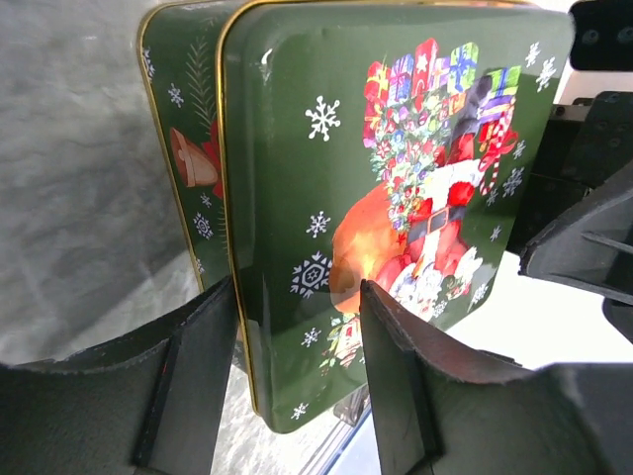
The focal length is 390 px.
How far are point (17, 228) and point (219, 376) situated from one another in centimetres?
7.2

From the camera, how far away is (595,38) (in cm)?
21.9

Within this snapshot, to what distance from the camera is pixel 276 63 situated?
0.10m

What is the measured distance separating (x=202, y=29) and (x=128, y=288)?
0.10 metres

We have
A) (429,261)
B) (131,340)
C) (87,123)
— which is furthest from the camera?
(429,261)

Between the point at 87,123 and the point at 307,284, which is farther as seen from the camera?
the point at 307,284

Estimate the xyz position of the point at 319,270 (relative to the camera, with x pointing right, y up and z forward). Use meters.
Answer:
(0.002, -0.011, 0.140)

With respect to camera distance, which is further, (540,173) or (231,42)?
(540,173)

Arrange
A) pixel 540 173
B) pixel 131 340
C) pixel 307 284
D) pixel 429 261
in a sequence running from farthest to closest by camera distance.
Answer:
pixel 540 173
pixel 429 261
pixel 307 284
pixel 131 340

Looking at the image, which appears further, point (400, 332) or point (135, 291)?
point (135, 291)

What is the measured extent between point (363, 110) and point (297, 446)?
0.33 m

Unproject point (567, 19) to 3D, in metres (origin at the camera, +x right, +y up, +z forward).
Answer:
(0.114, 0.100, 0.174)

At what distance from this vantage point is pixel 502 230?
0.736 feet

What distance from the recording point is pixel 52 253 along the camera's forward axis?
11.9 cm

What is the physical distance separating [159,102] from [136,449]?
0.10m

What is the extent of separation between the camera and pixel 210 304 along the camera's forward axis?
11.1 centimetres

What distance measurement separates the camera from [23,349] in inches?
4.78

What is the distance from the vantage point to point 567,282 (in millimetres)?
165

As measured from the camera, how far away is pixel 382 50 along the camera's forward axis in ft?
0.37

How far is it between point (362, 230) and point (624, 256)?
138 mm

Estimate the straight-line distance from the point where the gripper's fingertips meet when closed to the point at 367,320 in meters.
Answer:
0.03

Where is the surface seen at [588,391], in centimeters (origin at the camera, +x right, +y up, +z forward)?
(2.3, -1.3, 3.2)

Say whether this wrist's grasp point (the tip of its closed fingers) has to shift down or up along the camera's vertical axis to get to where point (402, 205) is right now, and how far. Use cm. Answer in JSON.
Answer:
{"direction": "up", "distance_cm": 3.1}

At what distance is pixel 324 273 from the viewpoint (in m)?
0.14

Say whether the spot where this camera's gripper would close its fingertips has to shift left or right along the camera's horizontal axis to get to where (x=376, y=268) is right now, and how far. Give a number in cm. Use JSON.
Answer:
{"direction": "right", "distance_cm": 3.1}

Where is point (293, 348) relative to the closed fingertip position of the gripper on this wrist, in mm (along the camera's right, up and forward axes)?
(-3, -25, 4)

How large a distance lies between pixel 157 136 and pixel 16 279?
6.2 centimetres
